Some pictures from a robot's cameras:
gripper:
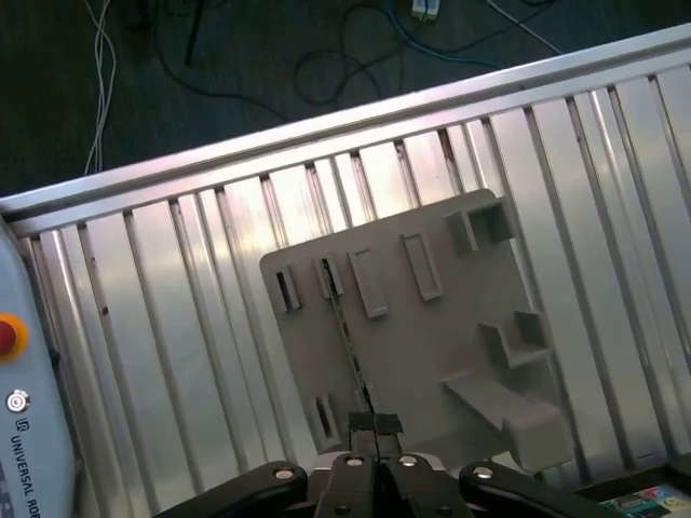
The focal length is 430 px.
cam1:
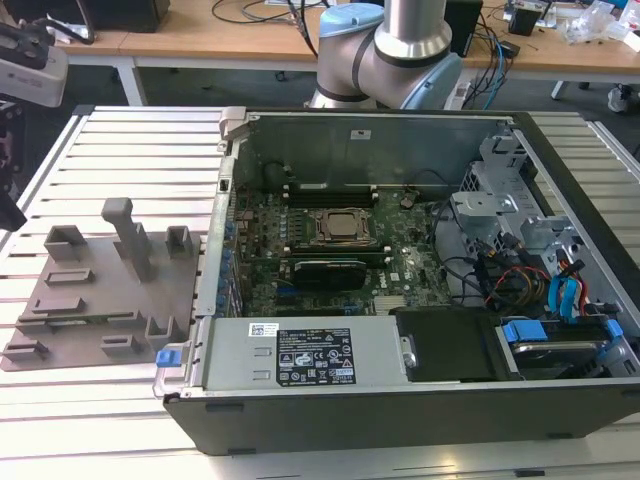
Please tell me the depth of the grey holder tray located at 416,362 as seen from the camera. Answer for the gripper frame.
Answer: 35.3 cm.
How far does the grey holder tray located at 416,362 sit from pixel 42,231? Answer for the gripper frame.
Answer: 33.1 cm.
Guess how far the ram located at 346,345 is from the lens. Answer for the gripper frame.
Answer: 35.2 cm.
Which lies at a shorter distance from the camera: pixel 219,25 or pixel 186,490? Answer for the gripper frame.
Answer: Pixel 186,490.
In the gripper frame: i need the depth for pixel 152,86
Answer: 118.4 cm.
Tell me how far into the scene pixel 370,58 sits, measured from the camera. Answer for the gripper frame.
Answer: 120.6 cm.
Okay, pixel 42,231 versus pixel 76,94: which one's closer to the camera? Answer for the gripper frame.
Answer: Pixel 42,231.
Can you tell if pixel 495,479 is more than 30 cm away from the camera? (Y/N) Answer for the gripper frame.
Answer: N.
